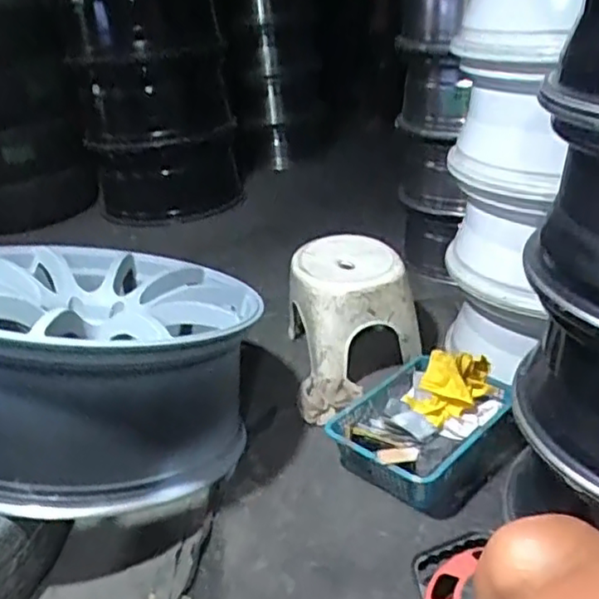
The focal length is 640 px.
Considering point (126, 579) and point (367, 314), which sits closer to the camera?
point (126, 579)

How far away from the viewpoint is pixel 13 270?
1.131 meters

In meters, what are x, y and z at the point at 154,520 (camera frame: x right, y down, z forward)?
(-0.244, 0.372, 1.081)

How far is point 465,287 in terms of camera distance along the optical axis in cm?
130.1

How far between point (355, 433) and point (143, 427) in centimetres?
36.6

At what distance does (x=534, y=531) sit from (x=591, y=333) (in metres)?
0.291

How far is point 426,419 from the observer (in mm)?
1149

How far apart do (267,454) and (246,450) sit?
0.128ft

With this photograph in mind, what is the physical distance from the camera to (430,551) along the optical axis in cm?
91.3

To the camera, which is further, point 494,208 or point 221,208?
point 221,208

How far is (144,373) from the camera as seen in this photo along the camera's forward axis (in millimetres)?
919

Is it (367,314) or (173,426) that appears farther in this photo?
(367,314)

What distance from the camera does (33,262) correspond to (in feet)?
4.313

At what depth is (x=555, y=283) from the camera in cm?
73.5

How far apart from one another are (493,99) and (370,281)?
403 millimetres

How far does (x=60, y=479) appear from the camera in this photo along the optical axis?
0.931m

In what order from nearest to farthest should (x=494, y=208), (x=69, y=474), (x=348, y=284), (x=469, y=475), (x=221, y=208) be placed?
(x=69, y=474)
(x=469, y=475)
(x=494, y=208)
(x=348, y=284)
(x=221, y=208)

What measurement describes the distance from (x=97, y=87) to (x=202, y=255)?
0.745m

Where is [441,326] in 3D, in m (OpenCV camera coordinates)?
(0.345, 0.065, 1.557)

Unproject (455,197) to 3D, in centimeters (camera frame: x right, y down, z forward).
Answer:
(38.8, -25.4, 160.4)

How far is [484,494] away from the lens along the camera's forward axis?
1030mm

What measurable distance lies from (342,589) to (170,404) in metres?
0.365

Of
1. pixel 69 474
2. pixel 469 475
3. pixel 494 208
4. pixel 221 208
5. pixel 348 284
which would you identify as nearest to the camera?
pixel 69 474
